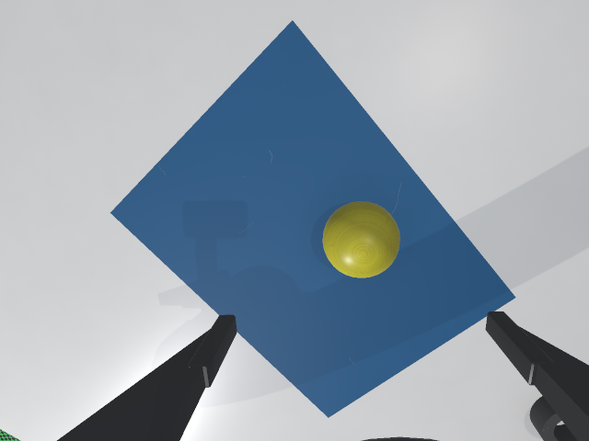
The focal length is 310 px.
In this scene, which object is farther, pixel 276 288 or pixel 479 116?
pixel 276 288

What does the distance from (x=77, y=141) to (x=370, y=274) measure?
0.837ft

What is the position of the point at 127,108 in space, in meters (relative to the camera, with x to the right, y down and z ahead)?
(-0.128, -0.087, 0.255)

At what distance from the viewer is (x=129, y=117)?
0.841 ft

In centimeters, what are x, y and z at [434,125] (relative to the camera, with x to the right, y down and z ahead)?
(10.6, -7.1, 22.1)

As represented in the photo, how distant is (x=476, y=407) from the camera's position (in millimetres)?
282

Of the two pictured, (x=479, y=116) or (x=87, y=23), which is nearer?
(x=479, y=116)

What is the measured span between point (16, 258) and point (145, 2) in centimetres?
25.4

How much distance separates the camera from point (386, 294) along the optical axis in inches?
10.38

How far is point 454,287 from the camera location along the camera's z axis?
0.252 m

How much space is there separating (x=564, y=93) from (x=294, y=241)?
0.229m

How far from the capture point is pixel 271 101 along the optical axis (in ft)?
0.771

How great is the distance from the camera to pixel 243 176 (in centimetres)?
25.5

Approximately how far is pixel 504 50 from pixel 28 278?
1.458 feet

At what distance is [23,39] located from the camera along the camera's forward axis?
0.253m

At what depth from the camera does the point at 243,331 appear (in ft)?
0.971
